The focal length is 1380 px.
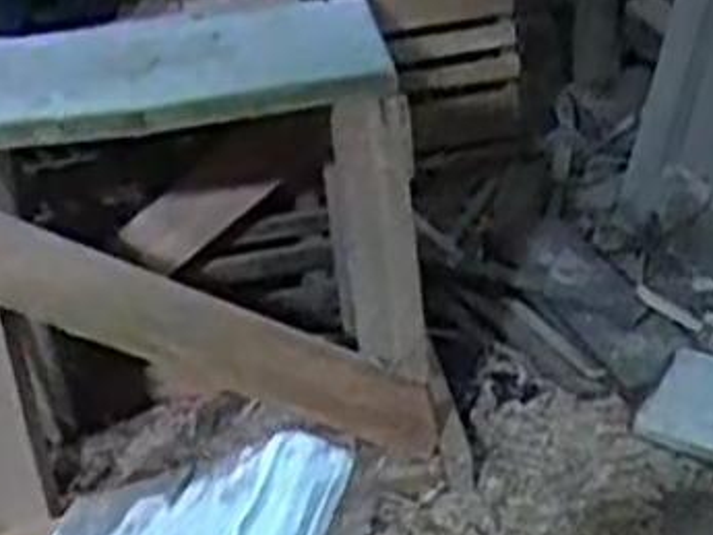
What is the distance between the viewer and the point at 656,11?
6.741 ft

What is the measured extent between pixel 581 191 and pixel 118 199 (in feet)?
1.753

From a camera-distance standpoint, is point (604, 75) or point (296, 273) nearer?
point (296, 273)

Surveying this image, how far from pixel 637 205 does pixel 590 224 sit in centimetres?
8.8

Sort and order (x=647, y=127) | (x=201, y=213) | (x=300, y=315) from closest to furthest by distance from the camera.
(x=201, y=213), (x=300, y=315), (x=647, y=127)

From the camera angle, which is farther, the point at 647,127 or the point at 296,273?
the point at 647,127

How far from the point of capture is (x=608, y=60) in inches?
80.19

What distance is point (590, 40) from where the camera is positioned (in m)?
2.039

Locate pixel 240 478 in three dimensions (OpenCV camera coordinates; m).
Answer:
(-0.026, 0.047, 0.310)

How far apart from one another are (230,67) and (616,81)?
114.9 cm

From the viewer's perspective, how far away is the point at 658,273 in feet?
4.282

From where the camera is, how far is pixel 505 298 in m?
1.245

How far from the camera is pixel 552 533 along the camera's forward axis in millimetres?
973

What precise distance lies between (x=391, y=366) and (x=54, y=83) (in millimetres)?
302

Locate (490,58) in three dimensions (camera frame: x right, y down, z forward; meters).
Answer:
(0.161, -0.251, 1.654)

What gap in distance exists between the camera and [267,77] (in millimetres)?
917

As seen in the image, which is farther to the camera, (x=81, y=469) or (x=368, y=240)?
(x=81, y=469)

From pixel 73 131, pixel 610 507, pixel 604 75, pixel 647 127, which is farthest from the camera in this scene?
pixel 604 75

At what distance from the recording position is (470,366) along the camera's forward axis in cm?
114.4

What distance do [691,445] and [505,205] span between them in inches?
21.94

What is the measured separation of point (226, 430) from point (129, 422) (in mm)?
102

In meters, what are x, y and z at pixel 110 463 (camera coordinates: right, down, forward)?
(-0.198, 0.159, 1.123)

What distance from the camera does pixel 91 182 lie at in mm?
1515
